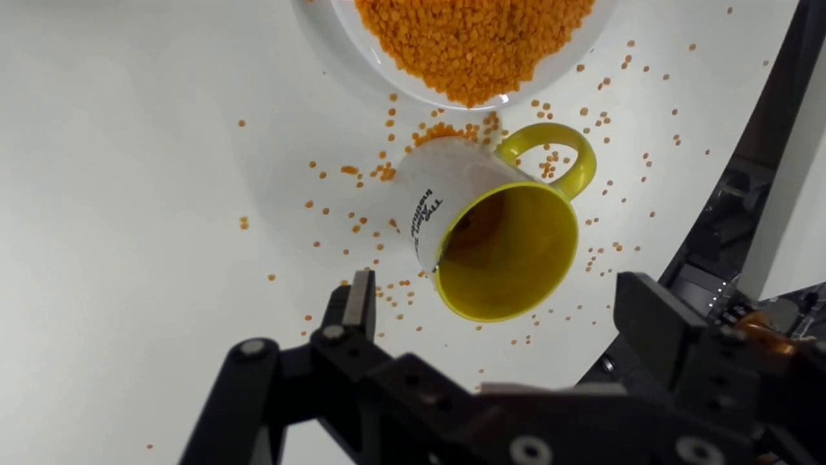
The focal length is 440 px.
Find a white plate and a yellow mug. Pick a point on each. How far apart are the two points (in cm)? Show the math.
White plate: at (563, 60), depth ≈ 27.8 cm
Yellow mug: at (488, 223), depth ≈ 29.0 cm
Offset across the image ≈ 11.2 cm
Depth offset = 29.0 − 27.8 = 1.2 cm
Straight-line distance = √(offset across the image² + depth offset²) = √(11.2² + 1.2²) = 11.3 cm
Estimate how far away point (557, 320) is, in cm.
40.4
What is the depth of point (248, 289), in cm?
29.7
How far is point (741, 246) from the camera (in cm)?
45.7
